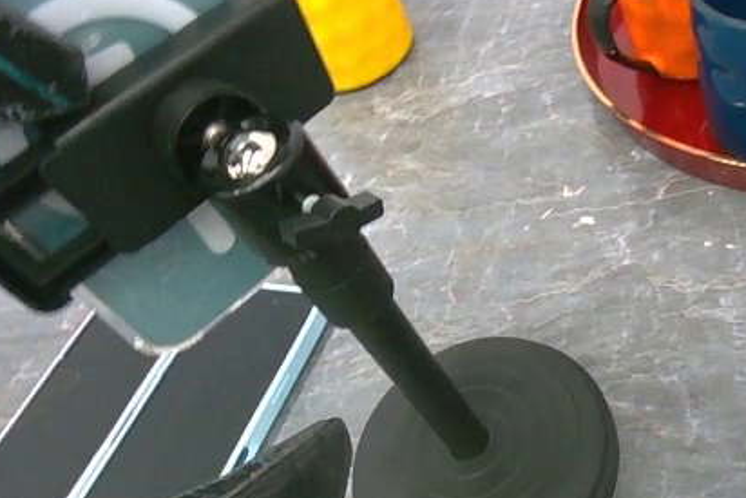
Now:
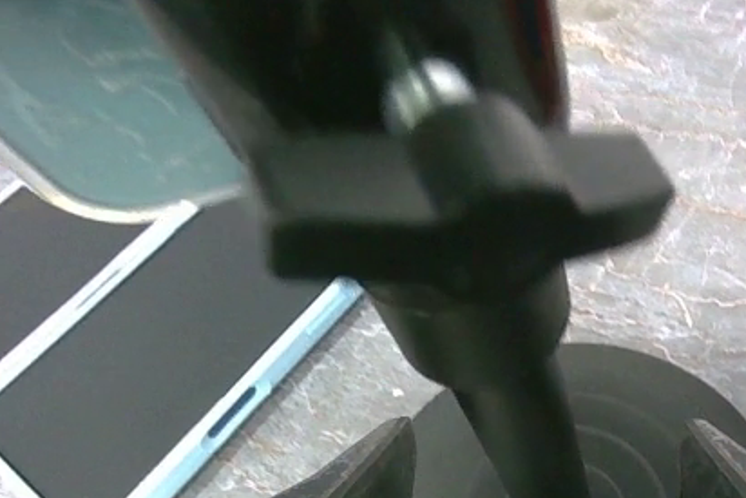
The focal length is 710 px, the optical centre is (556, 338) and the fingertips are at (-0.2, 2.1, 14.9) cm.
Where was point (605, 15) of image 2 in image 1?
[414, 147]
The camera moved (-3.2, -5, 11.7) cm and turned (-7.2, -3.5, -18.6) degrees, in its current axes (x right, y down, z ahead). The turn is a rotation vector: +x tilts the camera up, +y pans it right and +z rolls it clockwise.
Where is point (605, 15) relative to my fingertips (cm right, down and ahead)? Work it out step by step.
Match in image 1: (414, 147)
Lens distortion: small
Corrected for the turn = (414, 147) rotated by (7.2, 3.5, 18.6) degrees = (538, 20)
Shift in x = 538 - 605 = -67 px
Pixels from centre = 538 - 556 = -18 px
Depth = (focal length * move right - pixels from centre * move ahead) / shift = (710 * (-3.2) - (-18) * 11.7) / (-67) = (-2272 - (-210.6)) / (-67) = -2061.4 / (-67) = 30.8 cm
Right of the camera = (x - centre x) * depth / focal length = (605 - 556) * 30.8 / 710 = 2.1 cm
Down from the camera = (y - centre y) * depth / focal length = (15 - 338) * 30.8 / 710 = -14.0 cm
From the fingertips = (right, down, depth) - fingertips = (2.1, -14.0, 30.8) - (-0.2, 2.1, 14.9) = (2.3, -16.1, 15.9) cm
If I closed now, would that point be between the fingertips? no
